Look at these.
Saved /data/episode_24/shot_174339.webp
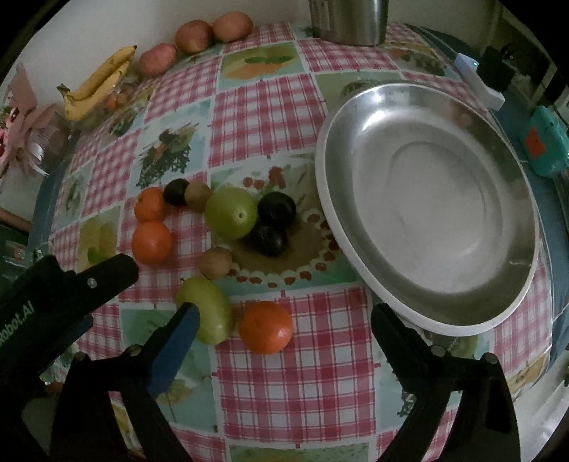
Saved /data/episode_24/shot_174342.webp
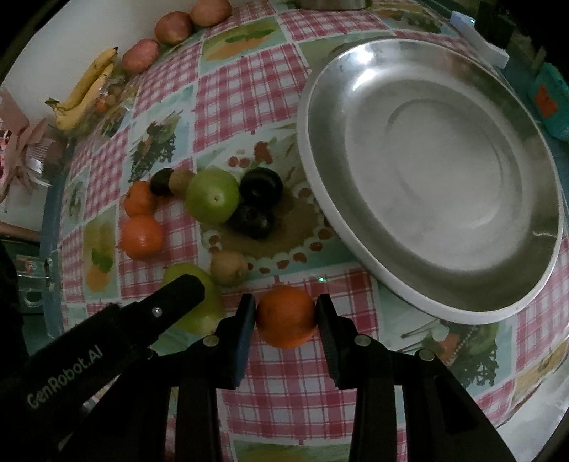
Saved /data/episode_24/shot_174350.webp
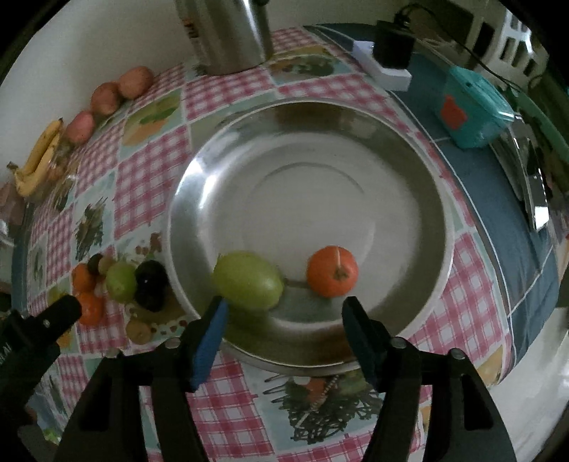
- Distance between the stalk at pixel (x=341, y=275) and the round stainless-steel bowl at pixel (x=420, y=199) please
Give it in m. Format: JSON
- {"estimate_m": 0.100}
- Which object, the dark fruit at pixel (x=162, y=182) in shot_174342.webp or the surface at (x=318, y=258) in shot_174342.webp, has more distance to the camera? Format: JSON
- {"estimate": "dark fruit at pixel (x=162, y=182) in shot_174342.webp"}
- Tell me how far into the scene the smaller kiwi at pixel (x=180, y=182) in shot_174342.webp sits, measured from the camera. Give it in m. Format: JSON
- {"estimate_m": 0.155}
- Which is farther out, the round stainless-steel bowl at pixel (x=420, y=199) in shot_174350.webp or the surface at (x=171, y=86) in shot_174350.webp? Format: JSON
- {"estimate": "surface at (x=171, y=86) in shot_174350.webp"}
